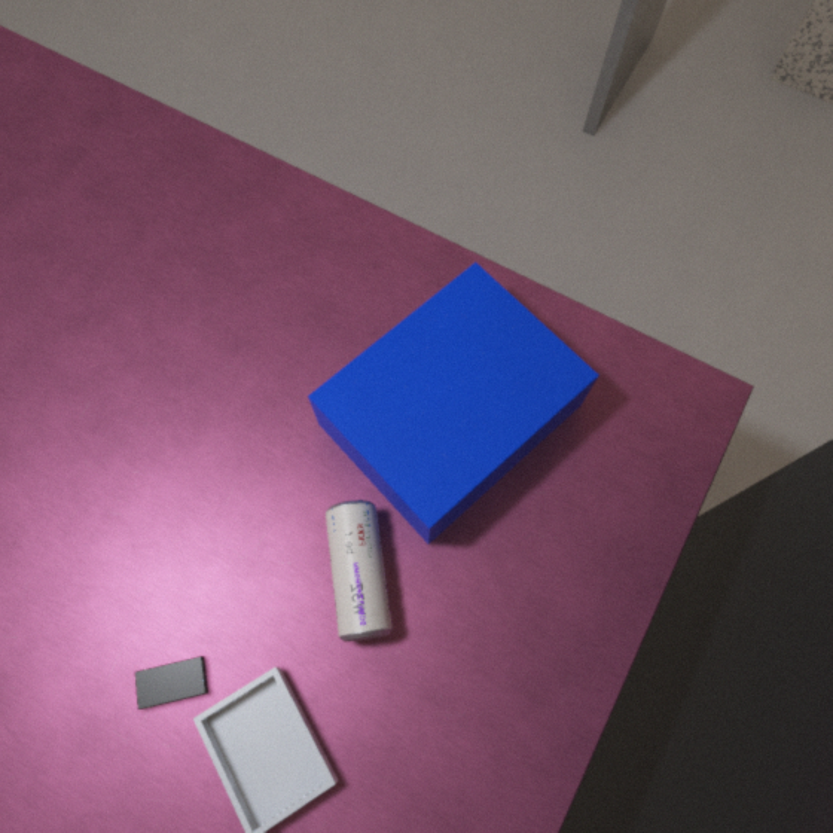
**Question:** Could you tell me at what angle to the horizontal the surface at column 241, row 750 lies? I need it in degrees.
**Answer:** 0

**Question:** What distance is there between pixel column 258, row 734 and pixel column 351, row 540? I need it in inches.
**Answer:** 8.1

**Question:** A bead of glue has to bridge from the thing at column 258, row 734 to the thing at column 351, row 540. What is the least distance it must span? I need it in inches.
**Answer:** 2.6

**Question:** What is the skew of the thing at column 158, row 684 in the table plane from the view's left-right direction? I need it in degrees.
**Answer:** 13

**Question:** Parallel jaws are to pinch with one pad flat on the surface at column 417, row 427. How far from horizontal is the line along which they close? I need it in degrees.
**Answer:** 90

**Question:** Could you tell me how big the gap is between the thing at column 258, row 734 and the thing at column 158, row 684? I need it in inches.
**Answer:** 0.6

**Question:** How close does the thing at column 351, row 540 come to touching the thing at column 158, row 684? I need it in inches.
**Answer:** 5.5

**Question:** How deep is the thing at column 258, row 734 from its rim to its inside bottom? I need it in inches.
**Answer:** 0.7

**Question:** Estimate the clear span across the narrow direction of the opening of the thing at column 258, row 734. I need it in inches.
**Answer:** 3.1

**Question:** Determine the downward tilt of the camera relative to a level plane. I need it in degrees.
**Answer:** 69

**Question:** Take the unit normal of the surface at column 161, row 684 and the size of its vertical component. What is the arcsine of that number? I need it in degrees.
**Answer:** 90

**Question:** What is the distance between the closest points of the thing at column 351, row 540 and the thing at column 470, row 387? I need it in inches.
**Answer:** 0.7

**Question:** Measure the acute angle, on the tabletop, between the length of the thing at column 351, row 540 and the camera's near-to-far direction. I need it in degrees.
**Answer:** 8

